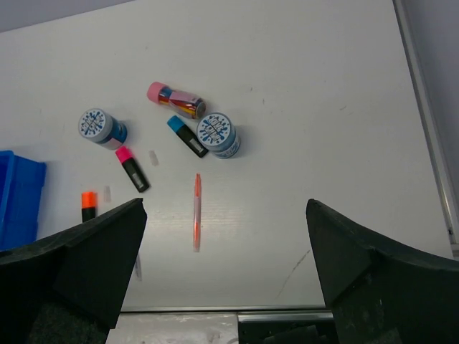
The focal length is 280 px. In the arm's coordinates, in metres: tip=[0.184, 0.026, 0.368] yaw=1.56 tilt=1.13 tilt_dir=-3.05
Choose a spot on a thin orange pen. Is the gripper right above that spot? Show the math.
Thin orange pen: pixel (196, 228)
Going straight down, the gripper lands at: (280, 231)
Error right in the image ≈ -0.151 m
Error up in the image ≈ 0.005 m
Image right, in the arm's axes = (cos(yaw), sin(yaw)) = (cos(1.56), sin(1.56)) = (0.011, 1.000)
Image up, in the arm's axes = (-sin(yaw), cos(yaw)) = (-1.000, 0.011)
Move = error right × image right + error up × image up = -0.151 × (0.011, 1.000) + 0.005 × (-1.000, 0.011) = (-0.007, -0.151) m
New position = tip + move = (0.184, 0.026) + (-0.007, -0.151) = (0.177, -0.125) m
Distance to move = √((-0.007)² + (-0.151)²) = 0.151 m
Lined up (within 0.02 m)? 0.151 ≥ 0.02, so no
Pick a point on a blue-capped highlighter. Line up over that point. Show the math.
Blue-capped highlighter: pixel (176, 123)
Going straight down, the gripper lands at: (280, 231)
Error right in the image ≈ -0.196 m
Error up in the image ≈ 0.210 m
Image right, in the arm's axes = (cos(yaw), sin(yaw)) = (cos(1.56), sin(1.56)) = (0.011, 1.000)
Image up, in the arm's axes = (-sin(yaw), cos(yaw)) = (-1.000, 0.011)
Move = error right × image right + error up × image up = -0.196 × (0.011, 1.000) + 0.210 × (-1.000, 0.011) = (-0.212, -0.194) m
New position = tip + move = (0.184, 0.026) + (-0.212, -0.194) = (-0.028, -0.168) m
Distance to move = √((-0.212)² + (-0.194)²) = 0.287 m
Already lined up (within 0.02 m)? 0.287 ≥ 0.02, so no
